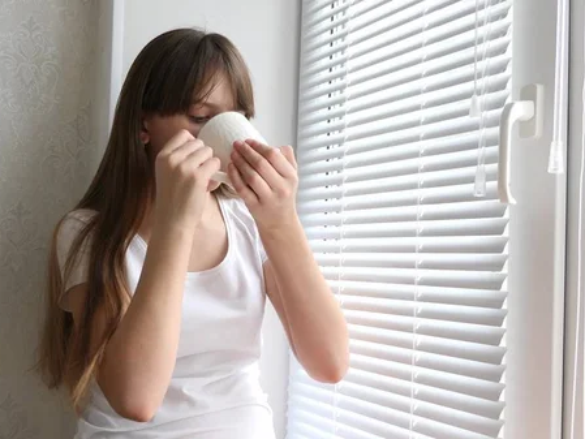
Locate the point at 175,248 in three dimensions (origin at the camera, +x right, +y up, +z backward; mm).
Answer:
(-158, -39, -1098)

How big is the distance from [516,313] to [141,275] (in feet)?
1.62

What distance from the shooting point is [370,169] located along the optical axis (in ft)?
4.36

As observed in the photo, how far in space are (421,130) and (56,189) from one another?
2.34ft

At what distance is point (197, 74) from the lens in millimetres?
1200

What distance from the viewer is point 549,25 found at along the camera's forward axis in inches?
39.2

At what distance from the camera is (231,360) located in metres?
1.27

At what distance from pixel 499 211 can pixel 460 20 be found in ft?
0.97

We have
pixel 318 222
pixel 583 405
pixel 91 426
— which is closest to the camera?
pixel 583 405

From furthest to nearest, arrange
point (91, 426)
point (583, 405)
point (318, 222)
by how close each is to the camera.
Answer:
point (318, 222) → point (91, 426) → point (583, 405)

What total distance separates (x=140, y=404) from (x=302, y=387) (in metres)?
0.51

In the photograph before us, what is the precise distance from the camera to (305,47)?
160 cm

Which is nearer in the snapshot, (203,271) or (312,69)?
(203,271)

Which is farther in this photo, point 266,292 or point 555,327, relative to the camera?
point 266,292

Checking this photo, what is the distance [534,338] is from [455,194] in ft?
0.74

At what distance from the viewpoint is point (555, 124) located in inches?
38.1

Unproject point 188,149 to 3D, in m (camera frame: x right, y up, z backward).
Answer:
(-0.14, 0.09, -1.09)

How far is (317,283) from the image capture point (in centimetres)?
122

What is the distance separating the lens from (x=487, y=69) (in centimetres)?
107

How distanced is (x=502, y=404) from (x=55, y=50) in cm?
103

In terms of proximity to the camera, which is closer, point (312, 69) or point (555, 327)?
point (555, 327)

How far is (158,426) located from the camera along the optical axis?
1.20 m

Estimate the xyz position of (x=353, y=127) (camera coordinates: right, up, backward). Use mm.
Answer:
(104, 158, -1397)
